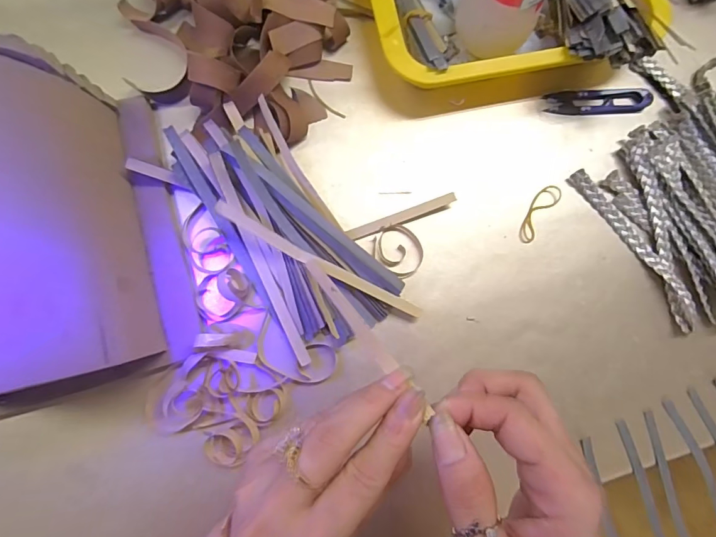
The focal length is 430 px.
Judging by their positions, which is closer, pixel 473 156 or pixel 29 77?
pixel 29 77

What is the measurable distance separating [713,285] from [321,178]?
0.35 m

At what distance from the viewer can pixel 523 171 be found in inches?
14.47

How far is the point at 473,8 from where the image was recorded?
339mm

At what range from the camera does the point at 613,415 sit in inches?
13.73

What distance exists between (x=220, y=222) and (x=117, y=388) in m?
0.14

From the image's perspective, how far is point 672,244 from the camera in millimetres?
362

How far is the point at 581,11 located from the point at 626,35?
0.04 m

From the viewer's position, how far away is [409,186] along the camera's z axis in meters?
0.36

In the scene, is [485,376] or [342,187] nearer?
[485,376]

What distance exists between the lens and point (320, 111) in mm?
364

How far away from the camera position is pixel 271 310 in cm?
33.5

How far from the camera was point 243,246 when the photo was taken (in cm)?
33.9

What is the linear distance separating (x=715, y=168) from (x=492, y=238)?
8.44 inches

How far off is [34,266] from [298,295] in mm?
161

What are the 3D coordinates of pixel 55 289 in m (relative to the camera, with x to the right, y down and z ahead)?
(-0.169, 0.012, 0.248)

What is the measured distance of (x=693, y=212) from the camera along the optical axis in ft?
1.18

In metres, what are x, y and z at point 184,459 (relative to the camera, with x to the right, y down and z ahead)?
(-0.125, 0.139, 0.316)

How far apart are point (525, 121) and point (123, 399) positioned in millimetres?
398

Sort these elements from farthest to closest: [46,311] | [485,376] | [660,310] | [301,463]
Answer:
[660,310] > [46,311] > [485,376] > [301,463]

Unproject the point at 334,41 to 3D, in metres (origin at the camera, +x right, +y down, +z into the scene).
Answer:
(-0.020, -0.193, 0.364)

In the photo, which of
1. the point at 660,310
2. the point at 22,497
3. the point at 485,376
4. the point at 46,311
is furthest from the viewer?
the point at 660,310

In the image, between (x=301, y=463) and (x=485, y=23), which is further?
(x=485, y=23)
